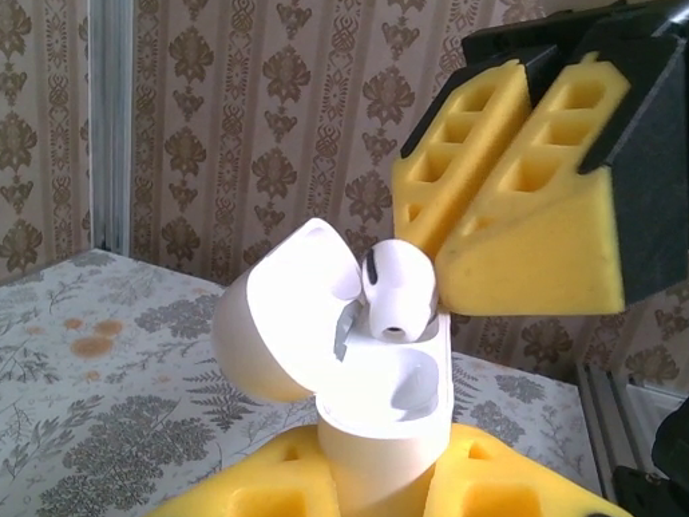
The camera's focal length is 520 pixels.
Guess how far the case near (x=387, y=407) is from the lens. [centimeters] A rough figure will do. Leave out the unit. 8
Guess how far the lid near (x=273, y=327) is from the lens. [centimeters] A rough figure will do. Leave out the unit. 7
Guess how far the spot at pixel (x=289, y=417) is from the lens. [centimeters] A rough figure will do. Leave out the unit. 51
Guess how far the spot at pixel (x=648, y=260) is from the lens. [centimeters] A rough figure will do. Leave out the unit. 11
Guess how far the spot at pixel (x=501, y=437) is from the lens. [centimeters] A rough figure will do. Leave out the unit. 52
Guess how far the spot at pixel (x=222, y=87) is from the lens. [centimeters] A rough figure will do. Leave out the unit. 73
